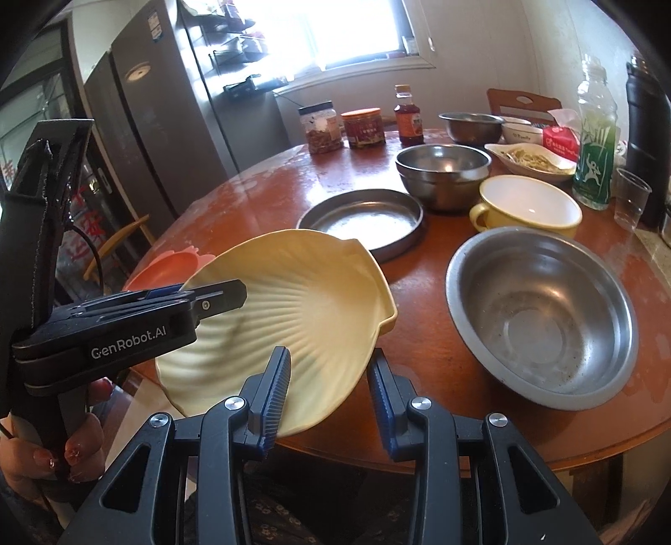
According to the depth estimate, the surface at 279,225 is 35.0 centimeters from the camera.
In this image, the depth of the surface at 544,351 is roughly 12.9 centimeters.
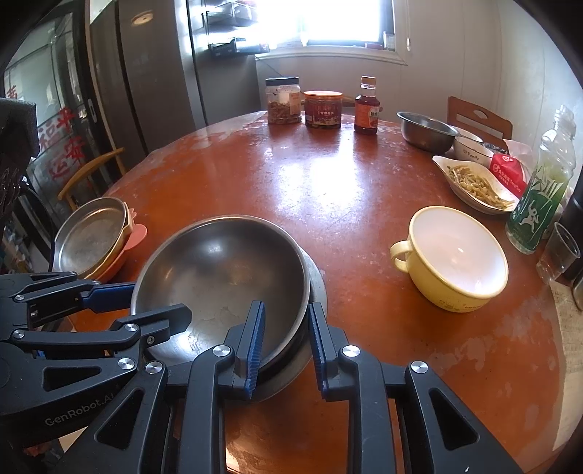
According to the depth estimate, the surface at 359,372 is 6.7 centimeters from the camera.
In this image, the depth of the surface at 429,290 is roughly 15.7 centimeters.
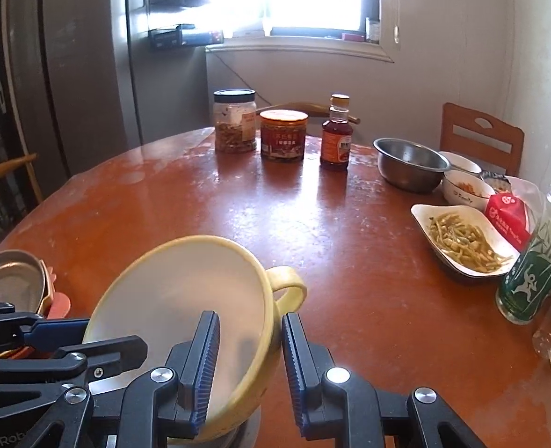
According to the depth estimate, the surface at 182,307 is 15.2 centimeters from the camera.
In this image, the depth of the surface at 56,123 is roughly 98.9 centimeters.
